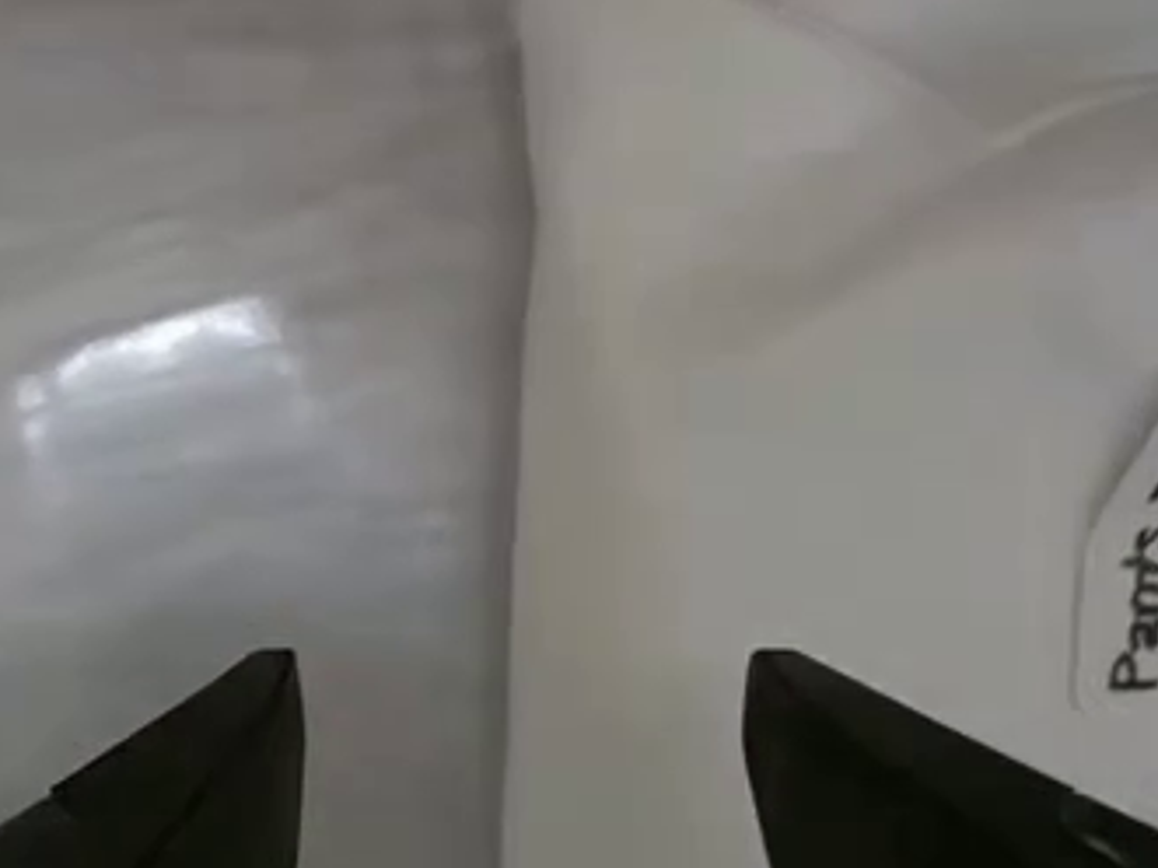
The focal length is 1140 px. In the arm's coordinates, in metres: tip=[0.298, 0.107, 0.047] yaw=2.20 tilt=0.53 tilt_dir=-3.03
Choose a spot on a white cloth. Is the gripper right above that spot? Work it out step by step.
White cloth: pixel (956, 187)
Where the gripper would land: (380, 684)
Gap right in the image: about 0.091 m
Gap up in the image: about 0.079 m
Image right, in the arm's axes = (cos(yaw), sin(yaw)) = (cos(2.20), sin(2.20)) = (-0.589, 0.808)
Image up, in the arm's axes = (-sin(yaw), cos(yaw)) = (-0.808, -0.589)
Move = gap right * image right + gap up * image up = 0.091 * (-0.589, 0.808) + 0.079 * (-0.808, -0.589) = (-0.117, 0.027) m
New position = tip + move = (0.298, 0.107) + (-0.117, 0.027) = (0.181, 0.134) m
Length of the move = sqrt((-0.117)^2 + 0.027^2) = 0.120 m
Lined up (within 0.02 m)? 0.120 >= 0.02, so no
